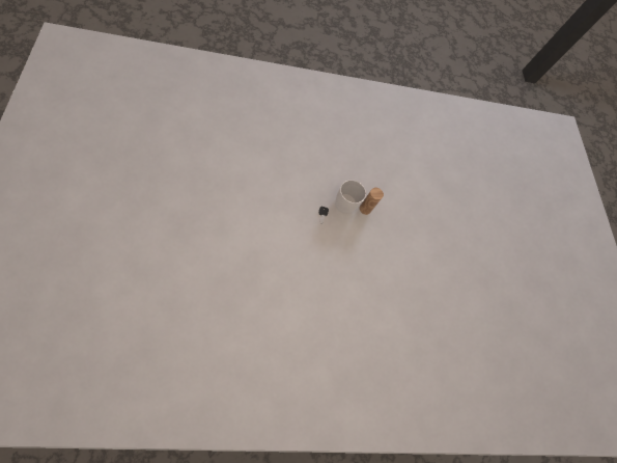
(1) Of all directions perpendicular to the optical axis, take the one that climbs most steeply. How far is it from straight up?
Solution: about 63°
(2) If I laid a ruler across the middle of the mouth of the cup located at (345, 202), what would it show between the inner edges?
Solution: about 48 millimetres
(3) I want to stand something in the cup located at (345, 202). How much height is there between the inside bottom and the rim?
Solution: about 47 millimetres
